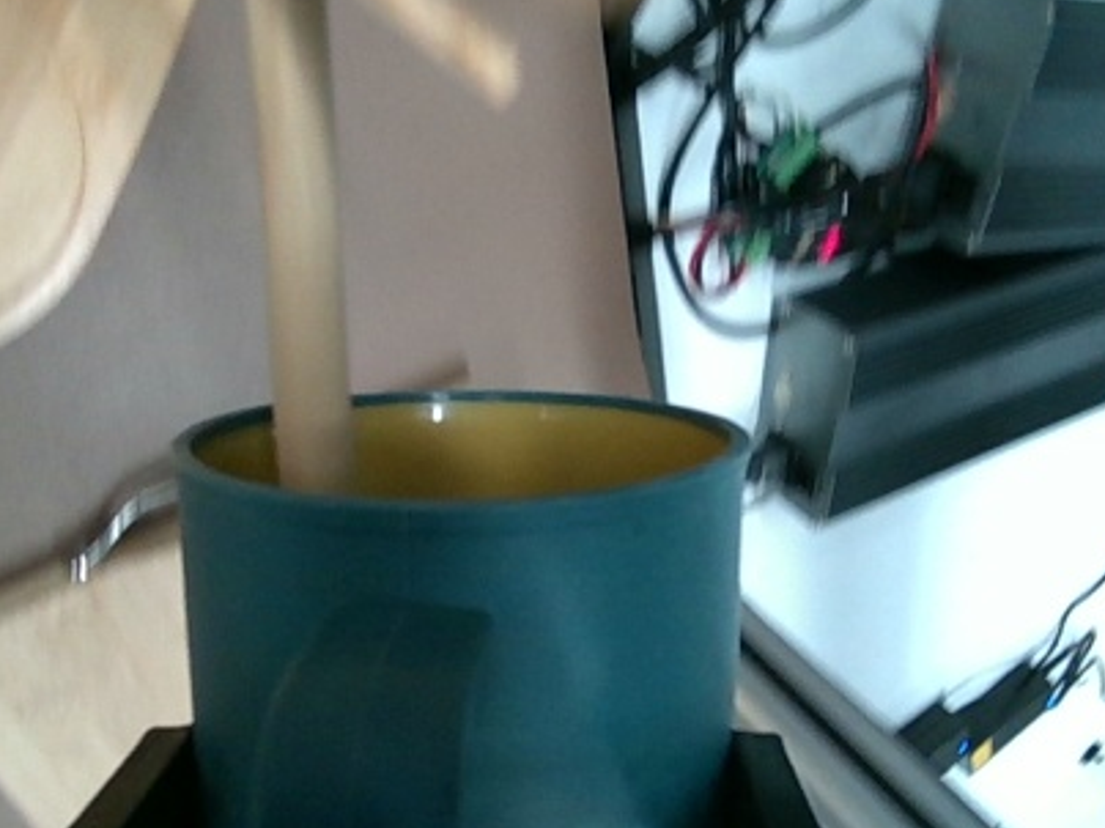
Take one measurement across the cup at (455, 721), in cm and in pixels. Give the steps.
True span ≈ 6.8 cm
Opposite edges: (193, 721), (727, 721)
Span in pixels = 727 − 193 = 534 px
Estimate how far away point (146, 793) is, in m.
0.133
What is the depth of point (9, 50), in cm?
30.9
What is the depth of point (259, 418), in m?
0.156
